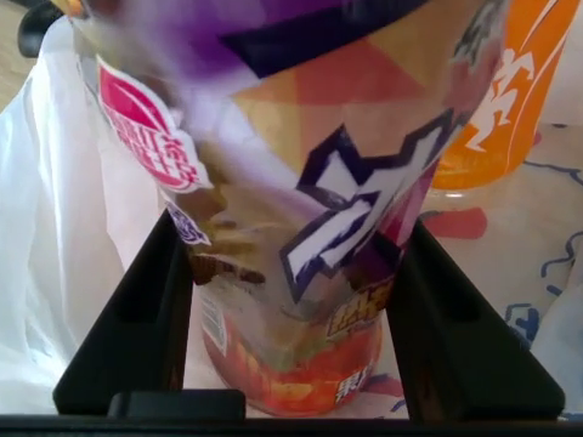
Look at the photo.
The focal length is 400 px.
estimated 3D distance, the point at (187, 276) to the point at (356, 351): 2 in
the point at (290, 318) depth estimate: 3 in
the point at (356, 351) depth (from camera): 4 in
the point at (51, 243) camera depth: 6 in
